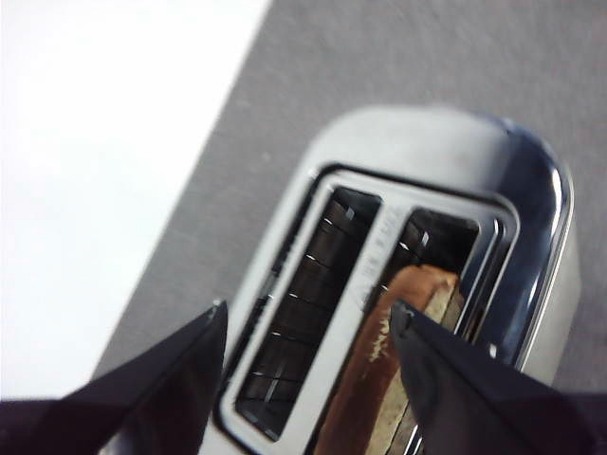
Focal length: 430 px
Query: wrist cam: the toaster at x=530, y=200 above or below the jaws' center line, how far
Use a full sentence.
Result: Viewed through the wrist-mounted camera, the toaster at x=530, y=200 is displaced vertically from the gripper's boresight by 1.3 cm up.
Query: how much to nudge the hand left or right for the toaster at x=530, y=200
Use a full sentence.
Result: Lining my fingers up with the toaster at x=530, y=200 takes a sideways move of 10.0 cm to the right.
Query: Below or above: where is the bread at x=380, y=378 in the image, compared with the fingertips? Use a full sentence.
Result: In the image, the bread at x=380, y=378 is below the fingertips.
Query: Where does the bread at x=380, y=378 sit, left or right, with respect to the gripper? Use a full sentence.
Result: With the gripper as reference, the bread at x=380, y=378 sits to the right.
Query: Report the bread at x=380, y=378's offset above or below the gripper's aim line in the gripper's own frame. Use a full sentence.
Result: In the end effector frame, the vertical misalignment between the approach axis and the bread at x=380, y=378 is 3.5 cm down.
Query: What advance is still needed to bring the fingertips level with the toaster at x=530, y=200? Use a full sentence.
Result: Counting only the direction the gripper points, the toaster at x=530, y=200 is ahead of the jaw tips by 8.6 cm.
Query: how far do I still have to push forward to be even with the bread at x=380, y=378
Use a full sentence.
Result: Ignoring sideways offset, the bread at x=380, y=378 is ahead of the fingertips along the tool axis by 2.2 cm.
